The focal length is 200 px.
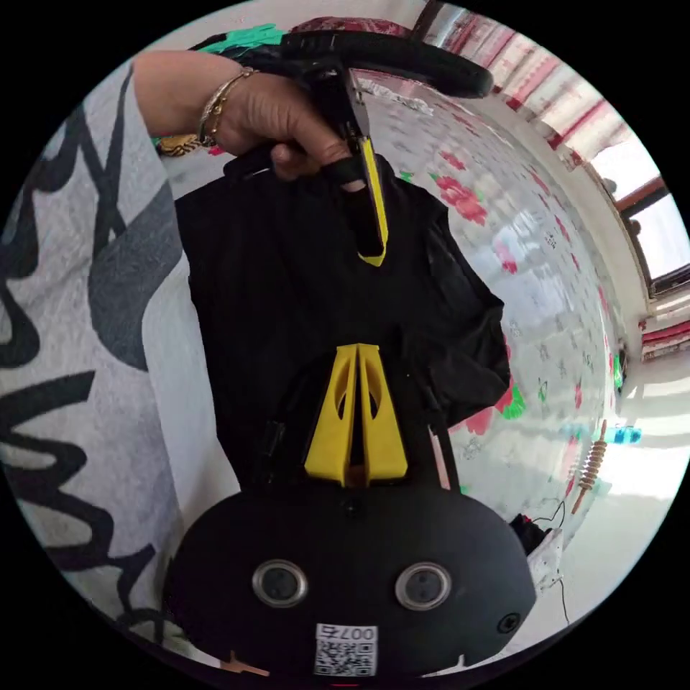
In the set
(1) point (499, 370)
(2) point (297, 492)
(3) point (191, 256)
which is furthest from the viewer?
(1) point (499, 370)

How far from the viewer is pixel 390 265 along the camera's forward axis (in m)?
0.275

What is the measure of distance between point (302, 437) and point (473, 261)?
0.418 metres

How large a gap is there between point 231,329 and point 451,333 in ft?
0.993

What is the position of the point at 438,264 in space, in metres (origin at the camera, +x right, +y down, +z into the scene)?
(0.153, -0.147, 0.293)

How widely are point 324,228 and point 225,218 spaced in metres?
0.158

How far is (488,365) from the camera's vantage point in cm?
27.4

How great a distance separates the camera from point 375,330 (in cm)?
26.0

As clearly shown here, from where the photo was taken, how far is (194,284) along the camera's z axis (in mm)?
220

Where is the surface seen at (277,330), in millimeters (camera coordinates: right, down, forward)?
(-83, -29, 239)

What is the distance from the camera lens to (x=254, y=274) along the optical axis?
24.0 centimetres

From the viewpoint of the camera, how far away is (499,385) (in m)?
0.260

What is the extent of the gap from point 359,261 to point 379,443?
257 mm

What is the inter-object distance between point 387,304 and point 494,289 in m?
0.252

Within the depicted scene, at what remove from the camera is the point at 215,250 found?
22.9 centimetres

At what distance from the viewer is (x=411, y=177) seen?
1.060 ft

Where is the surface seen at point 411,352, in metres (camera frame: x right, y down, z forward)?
(0.087, -0.002, 0.258)

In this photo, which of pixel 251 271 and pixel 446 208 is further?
pixel 446 208

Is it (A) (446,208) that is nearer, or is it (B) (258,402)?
(B) (258,402)

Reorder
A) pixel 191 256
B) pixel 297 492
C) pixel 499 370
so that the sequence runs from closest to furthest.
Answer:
pixel 297 492, pixel 191 256, pixel 499 370

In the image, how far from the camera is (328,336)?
0.817 ft

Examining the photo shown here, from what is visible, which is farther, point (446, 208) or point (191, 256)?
point (446, 208)

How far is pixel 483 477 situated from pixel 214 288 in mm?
520
